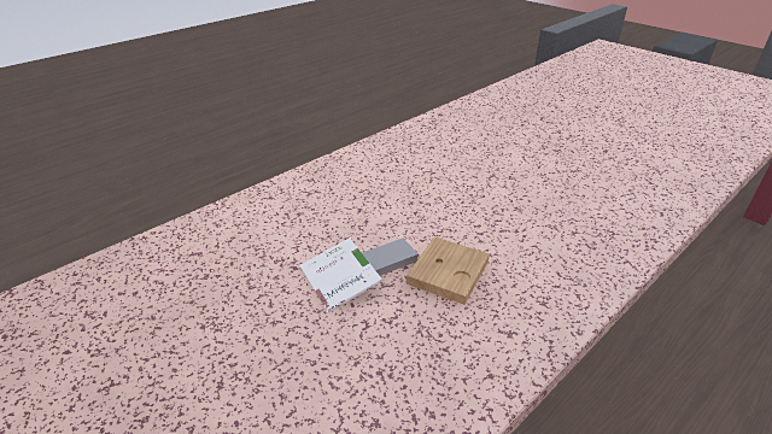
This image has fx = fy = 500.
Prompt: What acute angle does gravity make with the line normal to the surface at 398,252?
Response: 0 deg

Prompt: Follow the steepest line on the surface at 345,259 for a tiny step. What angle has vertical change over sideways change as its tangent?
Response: 13 deg

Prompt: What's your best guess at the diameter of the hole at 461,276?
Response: 0.02 metres

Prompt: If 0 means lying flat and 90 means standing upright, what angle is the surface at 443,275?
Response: 0 deg

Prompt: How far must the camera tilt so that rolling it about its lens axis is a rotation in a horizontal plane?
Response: 53 deg

